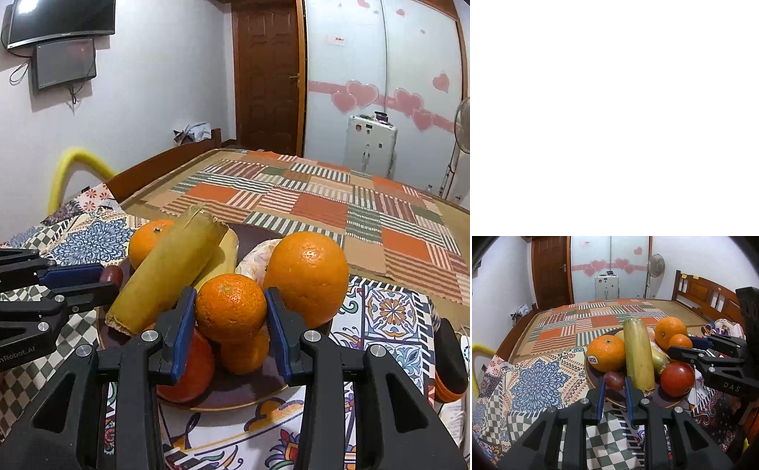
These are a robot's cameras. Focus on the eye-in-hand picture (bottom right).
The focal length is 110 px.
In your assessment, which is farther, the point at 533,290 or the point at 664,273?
the point at 533,290

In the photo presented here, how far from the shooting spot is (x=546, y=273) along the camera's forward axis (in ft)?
5.204

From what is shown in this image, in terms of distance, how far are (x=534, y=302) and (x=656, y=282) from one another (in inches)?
105.80

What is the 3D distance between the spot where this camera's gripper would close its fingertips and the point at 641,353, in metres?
0.046

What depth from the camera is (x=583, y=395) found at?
152mm

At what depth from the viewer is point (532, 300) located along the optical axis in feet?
5.996

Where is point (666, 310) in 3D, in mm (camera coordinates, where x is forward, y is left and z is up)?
(1018, -530, 443)

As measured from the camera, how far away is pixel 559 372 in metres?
0.186

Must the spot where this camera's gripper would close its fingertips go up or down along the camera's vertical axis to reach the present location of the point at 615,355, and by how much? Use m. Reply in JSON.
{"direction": "up", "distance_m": 0.030}

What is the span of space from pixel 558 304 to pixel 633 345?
2.690 m

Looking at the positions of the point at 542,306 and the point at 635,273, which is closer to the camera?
the point at 635,273

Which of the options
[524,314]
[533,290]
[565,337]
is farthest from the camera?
[533,290]

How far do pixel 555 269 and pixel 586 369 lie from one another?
8.645ft

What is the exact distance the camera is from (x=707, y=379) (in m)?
0.073

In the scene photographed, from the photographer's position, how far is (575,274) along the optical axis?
4.783 ft

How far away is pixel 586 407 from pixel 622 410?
8.3cm

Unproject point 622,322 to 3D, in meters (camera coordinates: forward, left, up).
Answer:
(0.737, -0.047, 0.206)

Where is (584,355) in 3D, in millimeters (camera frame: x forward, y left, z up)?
(220, 63, -7)

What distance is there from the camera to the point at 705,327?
733 millimetres

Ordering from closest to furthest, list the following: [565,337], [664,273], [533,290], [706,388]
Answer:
[706,388]
[565,337]
[664,273]
[533,290]

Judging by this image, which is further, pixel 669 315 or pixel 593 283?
pixel 593 283

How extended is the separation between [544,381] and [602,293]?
1.646 m

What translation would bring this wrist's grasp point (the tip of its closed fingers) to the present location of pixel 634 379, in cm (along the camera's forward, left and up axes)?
(-0.7, -2.2, 0.4)

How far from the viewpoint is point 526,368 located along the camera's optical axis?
7.40 inches

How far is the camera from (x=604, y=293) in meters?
1.508

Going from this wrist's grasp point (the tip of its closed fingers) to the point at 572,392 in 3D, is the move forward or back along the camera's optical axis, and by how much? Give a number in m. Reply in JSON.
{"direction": "forward", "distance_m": 0.024}

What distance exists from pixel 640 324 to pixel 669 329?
6.1 cm
